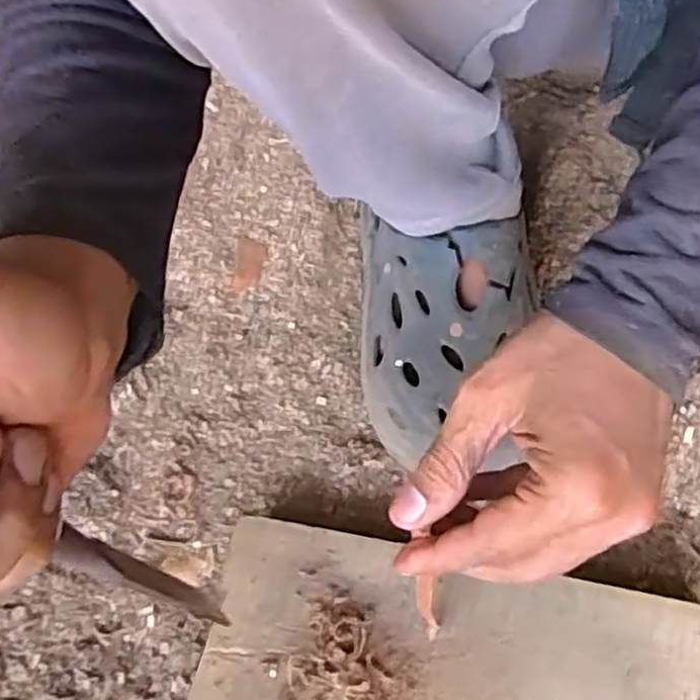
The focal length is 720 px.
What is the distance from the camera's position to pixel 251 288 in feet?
1.746

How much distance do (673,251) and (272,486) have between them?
0.926 ft

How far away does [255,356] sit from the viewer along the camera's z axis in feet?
1.651

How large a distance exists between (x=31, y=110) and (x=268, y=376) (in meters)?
0.257

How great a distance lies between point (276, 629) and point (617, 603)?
0.177 metres

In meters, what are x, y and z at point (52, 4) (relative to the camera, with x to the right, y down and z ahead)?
(-0.108, -0.127, 0.280)

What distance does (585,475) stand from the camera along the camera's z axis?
9.52 inches

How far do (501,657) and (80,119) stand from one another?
30.1cm

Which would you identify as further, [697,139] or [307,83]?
[697,139]

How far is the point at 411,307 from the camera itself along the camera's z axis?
0.439 meters

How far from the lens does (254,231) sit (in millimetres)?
556

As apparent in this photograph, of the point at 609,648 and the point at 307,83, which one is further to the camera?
the point at 609,648

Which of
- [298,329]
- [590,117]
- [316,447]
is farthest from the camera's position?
[590,117]

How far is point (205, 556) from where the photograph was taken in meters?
0.432

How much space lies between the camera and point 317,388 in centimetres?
47.9

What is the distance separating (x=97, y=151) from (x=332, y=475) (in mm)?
248

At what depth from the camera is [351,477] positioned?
438mm

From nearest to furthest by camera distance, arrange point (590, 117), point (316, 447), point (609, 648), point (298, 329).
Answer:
point (609, 648)
point (316, 447)
point (298, 329)
point (590, 117)

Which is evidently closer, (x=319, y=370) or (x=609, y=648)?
(x=609, y=648)

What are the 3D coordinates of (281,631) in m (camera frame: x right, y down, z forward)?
(-0.033, 0.145, 0.376)

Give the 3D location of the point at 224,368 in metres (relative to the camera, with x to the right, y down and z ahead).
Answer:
(-0.083, 0.013, 0.501)

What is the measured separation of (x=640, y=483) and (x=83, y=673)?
12.67 inches

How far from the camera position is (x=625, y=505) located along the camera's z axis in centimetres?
24.6
